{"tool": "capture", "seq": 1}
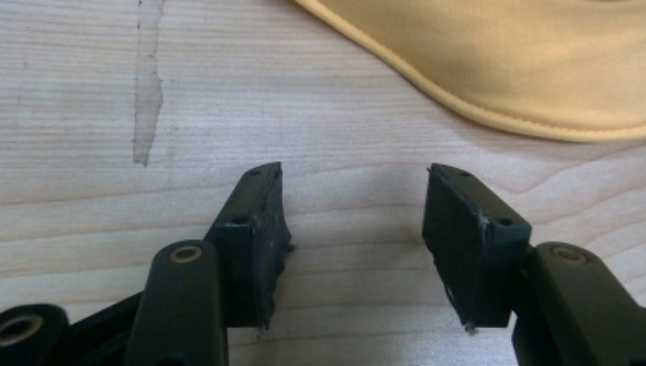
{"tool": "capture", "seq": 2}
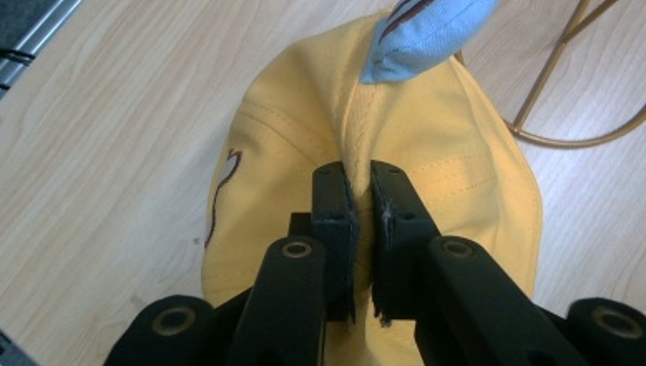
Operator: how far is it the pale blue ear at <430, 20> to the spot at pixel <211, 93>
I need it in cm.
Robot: 22.2
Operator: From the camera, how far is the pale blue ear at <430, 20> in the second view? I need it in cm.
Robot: 9.5
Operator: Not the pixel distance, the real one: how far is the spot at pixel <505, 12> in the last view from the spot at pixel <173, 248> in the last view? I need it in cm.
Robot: 31.1
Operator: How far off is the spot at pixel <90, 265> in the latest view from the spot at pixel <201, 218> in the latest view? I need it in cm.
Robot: 9.3
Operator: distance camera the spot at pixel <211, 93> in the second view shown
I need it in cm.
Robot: 28.2
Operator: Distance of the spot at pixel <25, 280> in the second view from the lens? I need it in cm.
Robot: 27.4
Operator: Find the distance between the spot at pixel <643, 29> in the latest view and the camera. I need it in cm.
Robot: 26.9
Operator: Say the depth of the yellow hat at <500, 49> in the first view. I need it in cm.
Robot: 10.6
